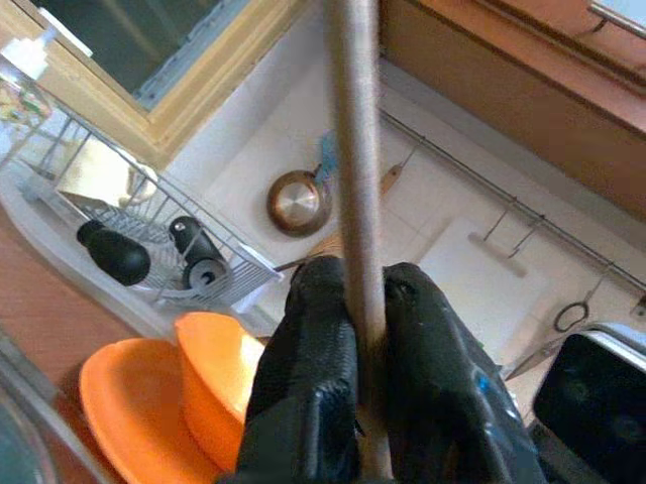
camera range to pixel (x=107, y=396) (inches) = 10
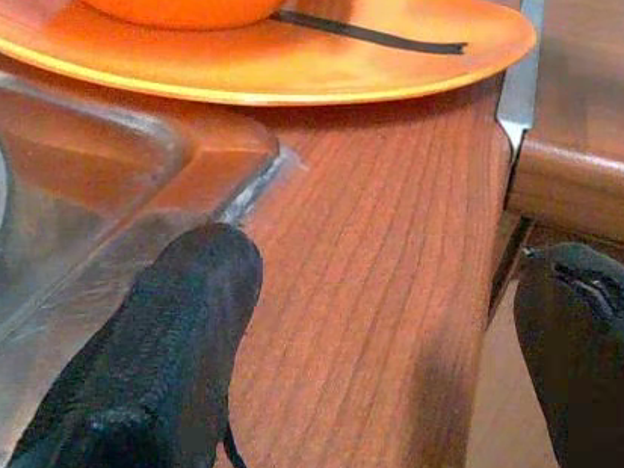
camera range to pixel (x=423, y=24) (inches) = 11
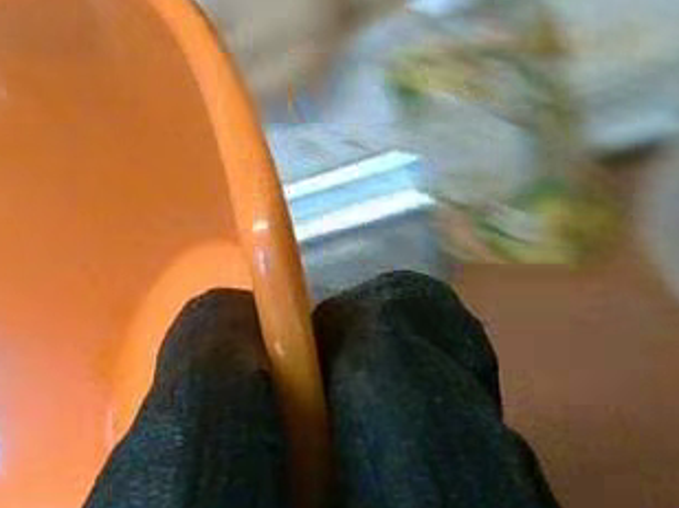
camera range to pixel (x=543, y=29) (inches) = 16
